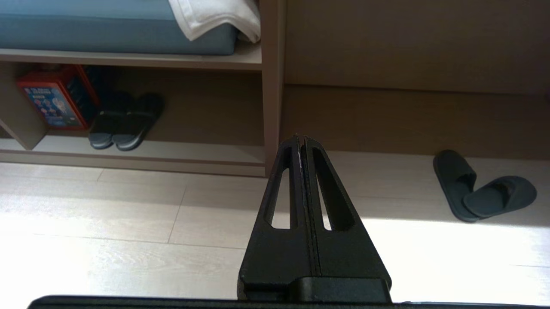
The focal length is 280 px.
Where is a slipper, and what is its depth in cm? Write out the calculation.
Location: (144, 113)
Opposite edges: (126, 113), (149, 129)
Size in pixels = √((149 - 126)² + (129 - 113)²) = 28 px
True size ≈ 10.5 cm
Depth = focal length × true size / size in pixels = 280 × 10.5 / 28 = 105.0 cm
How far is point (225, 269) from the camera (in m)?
0.773
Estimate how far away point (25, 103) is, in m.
0.919
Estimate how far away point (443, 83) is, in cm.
123.9
